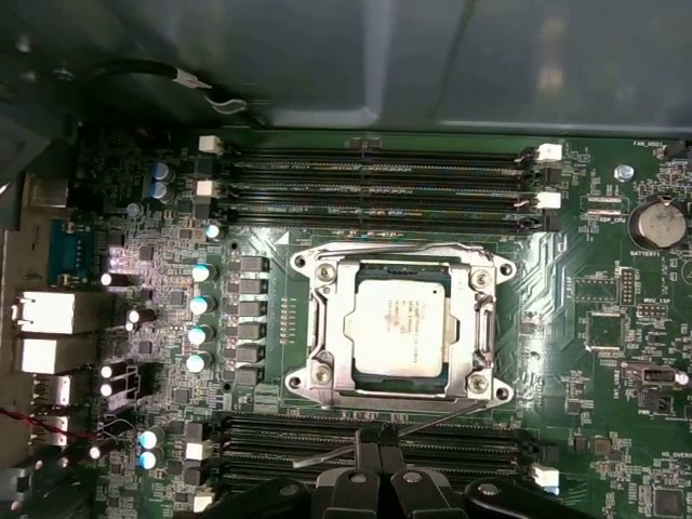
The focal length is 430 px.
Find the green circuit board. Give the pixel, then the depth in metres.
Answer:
[606, 270], 0.193 metres

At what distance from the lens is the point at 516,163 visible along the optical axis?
0.630 feet

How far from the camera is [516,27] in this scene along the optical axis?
0.121 m

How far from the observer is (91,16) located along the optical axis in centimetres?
12.9

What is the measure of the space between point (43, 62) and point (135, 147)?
2.49 inches

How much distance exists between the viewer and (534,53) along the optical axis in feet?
0.439

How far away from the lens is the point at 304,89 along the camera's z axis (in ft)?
0.568

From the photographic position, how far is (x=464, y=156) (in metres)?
0.194

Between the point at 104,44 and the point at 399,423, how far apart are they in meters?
0.187

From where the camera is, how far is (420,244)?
7.68 inches

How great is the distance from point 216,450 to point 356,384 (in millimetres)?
67

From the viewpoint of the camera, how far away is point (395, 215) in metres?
0.198

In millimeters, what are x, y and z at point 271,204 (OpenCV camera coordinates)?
(-34, -29, 201)

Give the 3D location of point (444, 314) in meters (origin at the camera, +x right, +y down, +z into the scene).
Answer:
(0.044, 0.021, 0.189)

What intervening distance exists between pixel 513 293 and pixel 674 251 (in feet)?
0.246

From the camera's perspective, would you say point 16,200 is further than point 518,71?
Yes

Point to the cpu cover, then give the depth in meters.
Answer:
[397, 256], 0.197 meters

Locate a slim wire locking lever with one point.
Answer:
(449,416)

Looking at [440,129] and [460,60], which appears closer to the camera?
[460,60]
